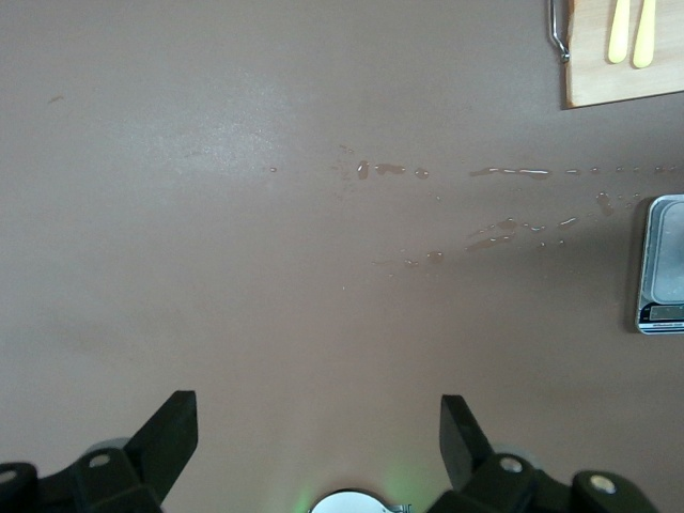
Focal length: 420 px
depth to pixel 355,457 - 691 millimeters.
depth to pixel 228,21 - 540 millimeters.
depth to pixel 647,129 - 555 millimeters.
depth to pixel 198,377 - 665 millimeters.
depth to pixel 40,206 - 607 millimeters.
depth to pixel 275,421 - 679 millimeters.
